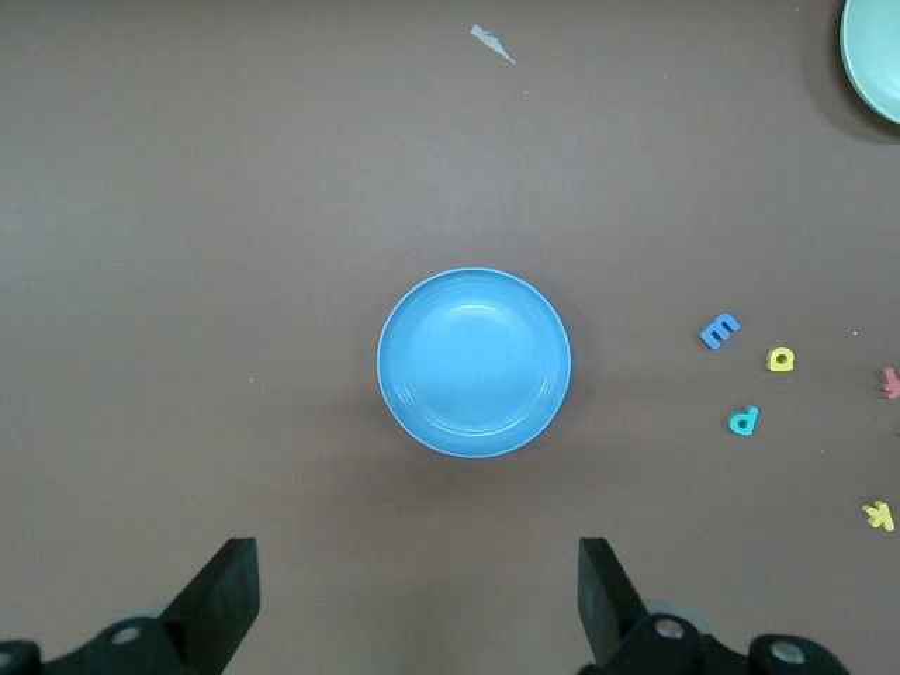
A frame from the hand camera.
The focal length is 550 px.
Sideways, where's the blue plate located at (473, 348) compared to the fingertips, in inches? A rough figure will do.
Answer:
1 to the right
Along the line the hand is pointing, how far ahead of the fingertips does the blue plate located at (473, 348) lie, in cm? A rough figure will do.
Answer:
41
